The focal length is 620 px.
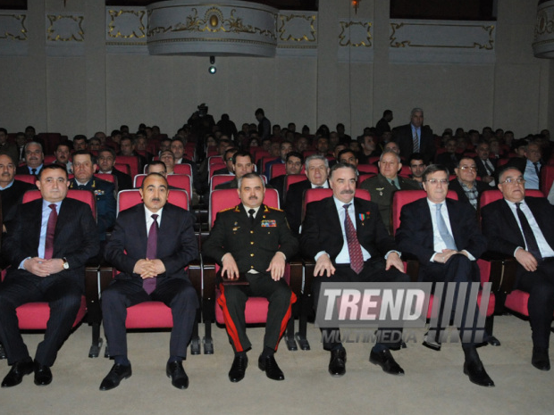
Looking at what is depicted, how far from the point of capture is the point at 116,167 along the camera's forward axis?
584cm

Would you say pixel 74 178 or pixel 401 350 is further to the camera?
pixel 74 178

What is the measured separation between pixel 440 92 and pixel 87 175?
1131 centimetres

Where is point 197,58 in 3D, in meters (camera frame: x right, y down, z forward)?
(-1.81, -3.42, 14.21)

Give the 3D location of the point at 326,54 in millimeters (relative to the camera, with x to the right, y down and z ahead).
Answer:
(1098, -3383, 13704)

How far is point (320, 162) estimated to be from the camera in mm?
4615

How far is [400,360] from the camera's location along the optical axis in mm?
3497

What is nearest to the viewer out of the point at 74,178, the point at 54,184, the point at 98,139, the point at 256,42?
the point at 54,184

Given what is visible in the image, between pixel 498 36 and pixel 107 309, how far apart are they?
42.8 feet

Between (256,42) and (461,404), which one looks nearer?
(461,404)

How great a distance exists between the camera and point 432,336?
3.68 meters

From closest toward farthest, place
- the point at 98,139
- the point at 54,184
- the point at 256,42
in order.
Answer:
the point at 54,184
the point at 98,139
the point at 256,42

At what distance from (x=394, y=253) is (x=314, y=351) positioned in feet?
2.43

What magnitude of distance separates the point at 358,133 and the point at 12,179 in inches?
412

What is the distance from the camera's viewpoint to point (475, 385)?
317 centimetres

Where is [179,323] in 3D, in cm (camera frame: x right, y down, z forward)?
(-51, 61, 323)

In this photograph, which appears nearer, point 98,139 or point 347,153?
point 347,153

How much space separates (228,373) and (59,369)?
35.6 inches

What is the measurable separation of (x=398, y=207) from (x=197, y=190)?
3268 millimetres

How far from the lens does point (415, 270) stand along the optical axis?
11.5 ft

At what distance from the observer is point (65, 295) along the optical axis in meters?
3.20

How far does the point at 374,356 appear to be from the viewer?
3436 mm

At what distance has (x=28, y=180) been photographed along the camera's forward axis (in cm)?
464
